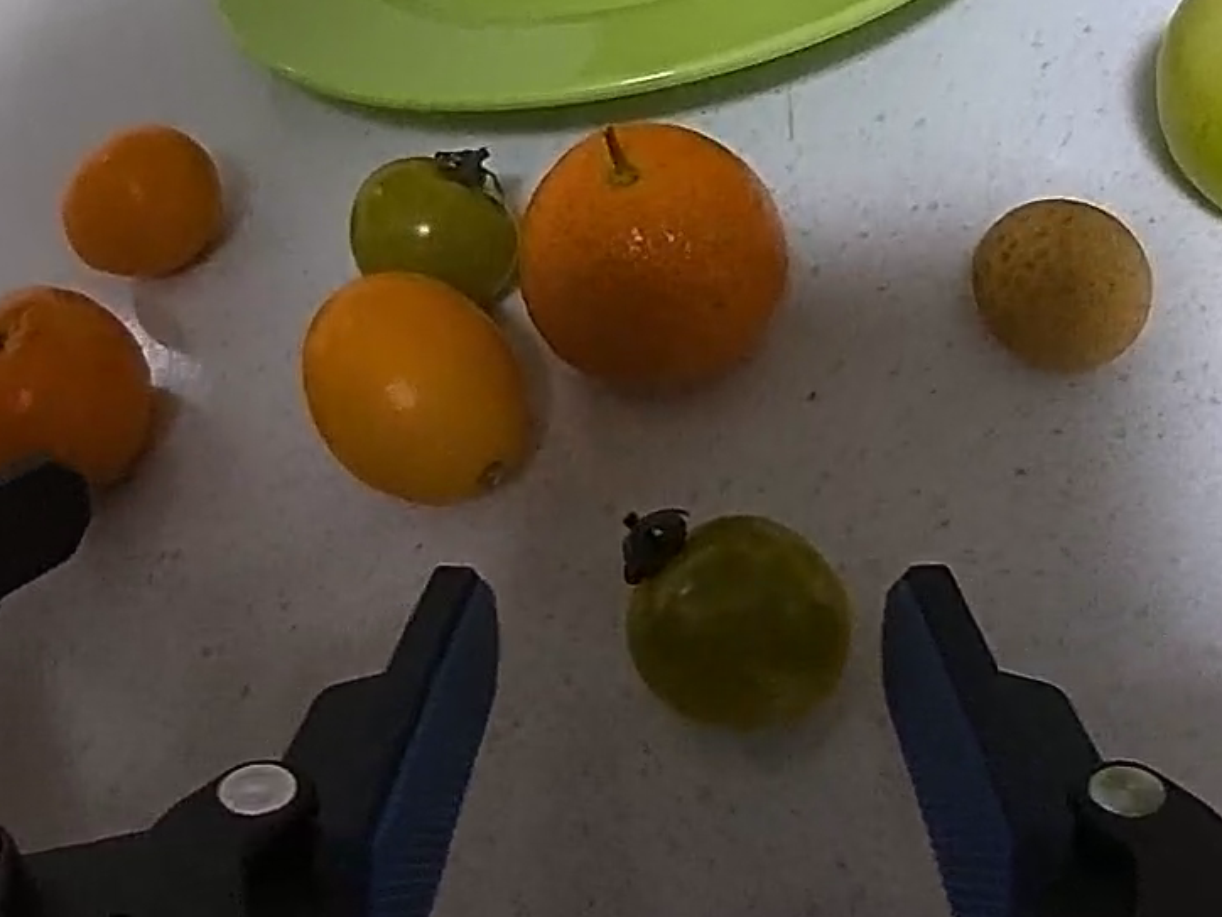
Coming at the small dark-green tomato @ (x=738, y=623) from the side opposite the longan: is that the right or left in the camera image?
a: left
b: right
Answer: a: left
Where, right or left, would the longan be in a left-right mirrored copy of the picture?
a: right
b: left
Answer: b: left
